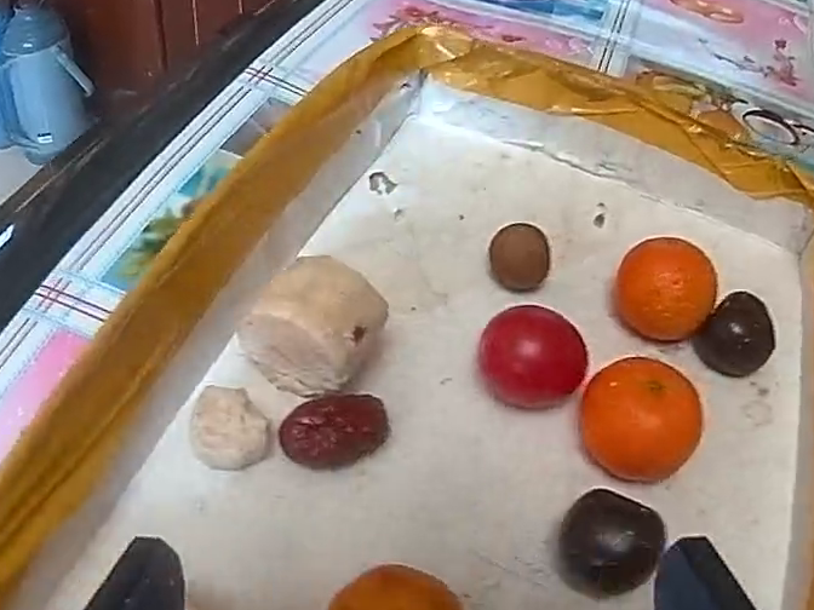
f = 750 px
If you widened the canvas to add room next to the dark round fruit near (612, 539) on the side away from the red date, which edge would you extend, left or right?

right

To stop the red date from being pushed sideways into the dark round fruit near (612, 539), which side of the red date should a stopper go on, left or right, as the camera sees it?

right

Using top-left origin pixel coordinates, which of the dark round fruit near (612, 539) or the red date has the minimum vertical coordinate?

the red date

